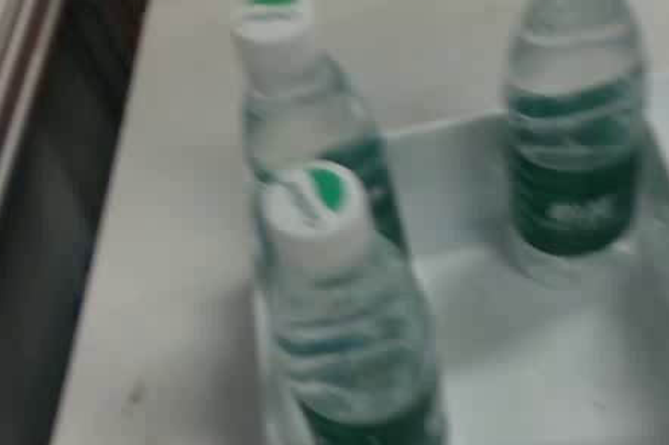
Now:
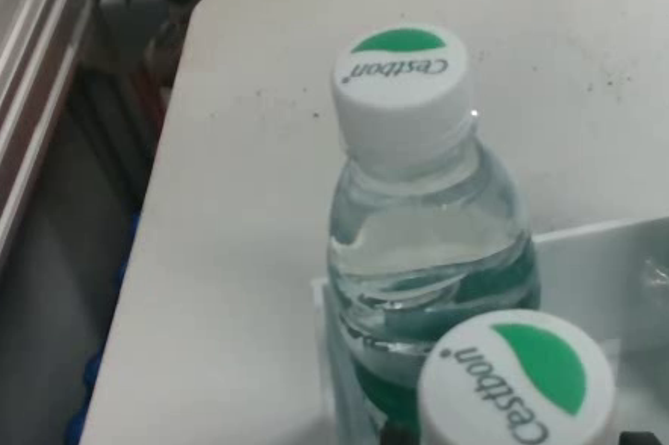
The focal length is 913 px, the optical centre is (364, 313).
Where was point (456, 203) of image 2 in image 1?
[319, 105]
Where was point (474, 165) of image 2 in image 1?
[327, 78]
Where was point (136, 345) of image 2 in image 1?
[124, 226]
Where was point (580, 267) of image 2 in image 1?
[437, 153]
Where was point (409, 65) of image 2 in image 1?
[278, 15]
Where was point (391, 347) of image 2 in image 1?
hidden
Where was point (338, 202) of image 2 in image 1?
[245, 111]
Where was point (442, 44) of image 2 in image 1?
[300, 2]
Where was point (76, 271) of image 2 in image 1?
[73, 182]
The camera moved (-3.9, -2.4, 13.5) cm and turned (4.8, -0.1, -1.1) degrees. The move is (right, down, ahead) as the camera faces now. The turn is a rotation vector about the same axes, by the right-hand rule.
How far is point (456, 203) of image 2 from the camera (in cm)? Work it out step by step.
Same point in image 1: (319, 105)
Lens distortion: small
Without the rotation = (319, 105) rotated by (-4.8, 0.1, 1.1) degrees = (324, 183)
Disparity in x = 324 - 456 = -132 px
Pixels from centre = 324 - 364 = -40 px
Depth = (focal length × move right - pixels from centre × move ahead) / disparity = (913 × (-3.9) - (-40) × 13.5) / (-132) = (-3560.7 - (-540)) / (-132) = -3020.7 / (-132) = 22.9 cm
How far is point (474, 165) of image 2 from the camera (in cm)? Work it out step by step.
Same point in image 1: (327, 78)
Lens distortion: small
Without the rotation = (327, 78) rotated by (-4.8, 0.1, 1.1) degrees = (333, 157)
Disparity in x = 333 - 474 = -141 px
Pixels from centre = 333 - 364 = -31 px
Depth = (focal length × move right - pixels from centre × move ahead) / disparity = (913 × (-3.9) - (-31) × 13.5) / (-141) = (-3560.7 - (-418.5)) / (-141) = -3142.2 / (-141) = 22.3 cm
